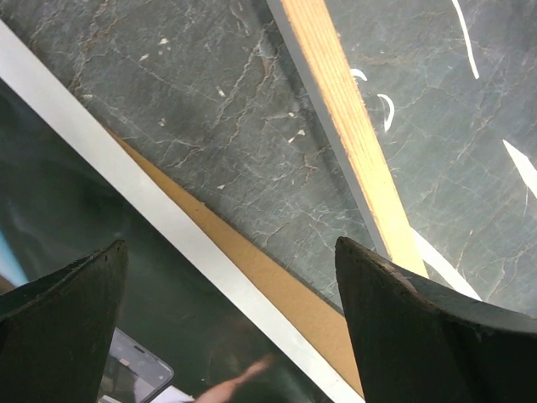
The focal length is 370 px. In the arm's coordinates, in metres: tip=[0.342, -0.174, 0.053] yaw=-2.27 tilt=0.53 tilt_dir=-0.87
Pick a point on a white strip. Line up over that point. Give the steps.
White strip: at (522, 164)
Spot straight below the gripper: (222, 207)
Error right in the picture ≈ 0.167 m
Error up in the picture ≈ 0.016 m
Picture right, in the arm's axes = (cos(yaw), sin(yaw)) = (cos(-2.27), sin(-2.27)) = (-0.644, -0.765)
Picture up, in the arm's axes = (-sin(yaw), cos(yaw)) = (0.765, -0.644)
Move = error right * picture right + error up * picture up = 0.167 * (-0.644, -0.765) + 0.016 * (0.765, -0.644) = (-0.095, -0.138) m
Goal = tip + move = (0.342, -0.174) + (-0.095, -0.138) = (0.247, -0.312) m
Distance to move = sqrt((-0.095)^2 + (-0.138)^2) = 0.168 m
Lined up before the move (within 0.02 m)? 0.168 >= 0.02, so no
